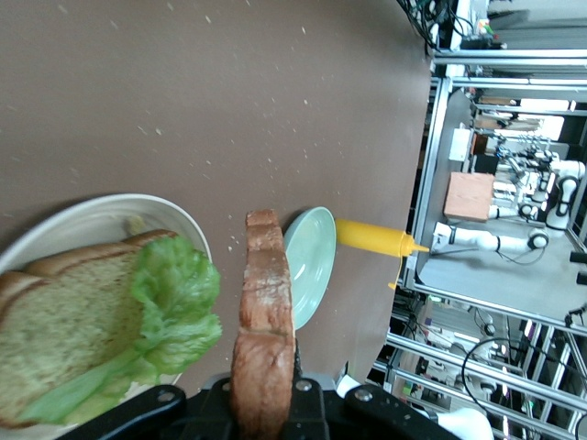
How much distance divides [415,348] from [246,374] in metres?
1.672

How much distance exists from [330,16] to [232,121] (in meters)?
0.266

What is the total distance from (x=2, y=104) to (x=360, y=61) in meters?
0.577

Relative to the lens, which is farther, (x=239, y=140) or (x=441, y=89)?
(x=441, y=89)

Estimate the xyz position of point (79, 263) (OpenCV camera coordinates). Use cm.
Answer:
(-14.0, 2.5, 22.7)

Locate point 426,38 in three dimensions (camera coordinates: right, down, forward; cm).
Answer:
(39.0, -55.4, 105.4)

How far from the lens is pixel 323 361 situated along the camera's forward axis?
0.822 meters

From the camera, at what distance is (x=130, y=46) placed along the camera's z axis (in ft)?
0.823

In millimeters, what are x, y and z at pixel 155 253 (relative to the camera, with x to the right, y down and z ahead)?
(-111, 23, 278)

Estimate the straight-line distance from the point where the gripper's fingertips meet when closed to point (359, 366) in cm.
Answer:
112.5

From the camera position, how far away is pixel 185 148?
0.317 meters

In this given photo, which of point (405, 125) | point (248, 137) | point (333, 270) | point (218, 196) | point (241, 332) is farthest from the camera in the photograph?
point (405, 125)

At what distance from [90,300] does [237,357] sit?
17.2cm

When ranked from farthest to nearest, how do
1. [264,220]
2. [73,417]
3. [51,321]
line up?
[73,417] > [51,321] > [264,220]

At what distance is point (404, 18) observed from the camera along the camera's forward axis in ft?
2.733

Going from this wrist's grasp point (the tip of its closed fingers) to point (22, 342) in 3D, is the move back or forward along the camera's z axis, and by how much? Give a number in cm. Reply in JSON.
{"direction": "forward", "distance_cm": 3.9}

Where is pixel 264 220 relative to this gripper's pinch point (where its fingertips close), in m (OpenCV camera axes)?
(-0.005, -0.064, 0.005)

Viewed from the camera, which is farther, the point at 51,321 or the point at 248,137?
the point at 248,137

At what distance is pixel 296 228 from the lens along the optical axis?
49.8 centimetres

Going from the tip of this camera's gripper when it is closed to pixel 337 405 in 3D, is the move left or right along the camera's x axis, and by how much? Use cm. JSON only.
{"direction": "right", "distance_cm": 2.3}

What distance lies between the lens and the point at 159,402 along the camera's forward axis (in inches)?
4.15

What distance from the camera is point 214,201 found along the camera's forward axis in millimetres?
367

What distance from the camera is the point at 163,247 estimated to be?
0.285m

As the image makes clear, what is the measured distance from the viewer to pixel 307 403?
10.6 centimetres

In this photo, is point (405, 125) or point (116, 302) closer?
point (116, 302)

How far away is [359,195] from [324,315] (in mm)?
275

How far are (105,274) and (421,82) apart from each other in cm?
117.3
